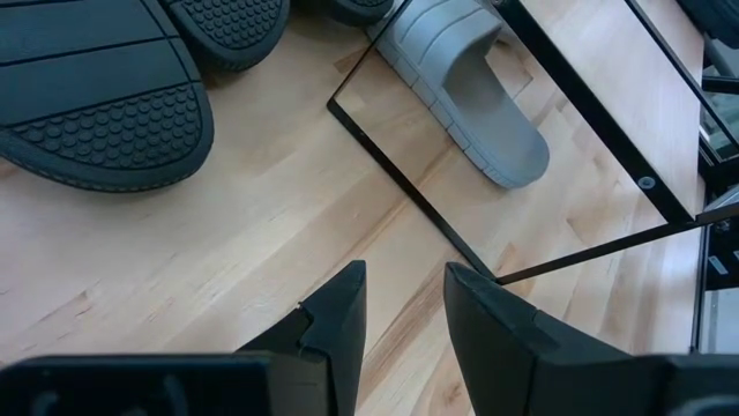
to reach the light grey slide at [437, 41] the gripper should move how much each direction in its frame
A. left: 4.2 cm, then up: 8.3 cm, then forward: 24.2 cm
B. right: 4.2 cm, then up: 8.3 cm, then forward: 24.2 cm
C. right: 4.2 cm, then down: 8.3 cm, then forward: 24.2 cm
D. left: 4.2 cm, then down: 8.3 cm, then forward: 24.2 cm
B. right: 4.2 cm, then up: 8.3 cm, then forward: 24.2 cm
